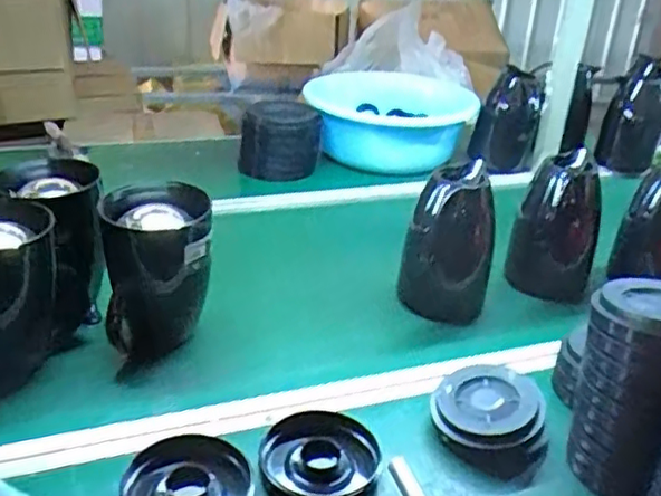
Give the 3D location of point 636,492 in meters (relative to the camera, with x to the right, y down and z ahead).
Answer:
(0.319, 0.254, 0.738)

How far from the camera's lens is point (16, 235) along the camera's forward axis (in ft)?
2.555

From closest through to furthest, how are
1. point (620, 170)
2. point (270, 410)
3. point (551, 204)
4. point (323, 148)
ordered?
point (270, 410) → point (551, 204) → point (323, 148) → point (620, 170)

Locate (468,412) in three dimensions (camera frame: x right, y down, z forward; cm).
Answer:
(15.4, 18.3, 78.9)

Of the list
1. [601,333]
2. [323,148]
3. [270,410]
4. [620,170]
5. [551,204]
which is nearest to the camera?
[601,333]

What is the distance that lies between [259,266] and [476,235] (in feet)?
1.468

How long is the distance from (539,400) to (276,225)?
637mm

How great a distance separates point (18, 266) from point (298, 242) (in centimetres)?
61.6

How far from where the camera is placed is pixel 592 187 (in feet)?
3.480

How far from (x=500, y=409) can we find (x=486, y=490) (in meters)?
0.091

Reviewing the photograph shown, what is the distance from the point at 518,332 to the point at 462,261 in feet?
0.553

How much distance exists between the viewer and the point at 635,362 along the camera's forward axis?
703mm

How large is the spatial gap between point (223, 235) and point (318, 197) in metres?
0.188

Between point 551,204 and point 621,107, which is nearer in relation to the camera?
point 551,204

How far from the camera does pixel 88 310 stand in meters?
0.913

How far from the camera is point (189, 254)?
0.834 metres

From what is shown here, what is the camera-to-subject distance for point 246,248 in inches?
50.24

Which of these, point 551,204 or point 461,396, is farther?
point 551,204

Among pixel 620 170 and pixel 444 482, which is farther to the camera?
pixel 620 170

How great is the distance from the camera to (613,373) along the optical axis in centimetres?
72.2

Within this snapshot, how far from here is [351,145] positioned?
60.13 inches

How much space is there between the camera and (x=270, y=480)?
70.8 centimetres

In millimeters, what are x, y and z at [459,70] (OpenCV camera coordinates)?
(423, -580, 2320)
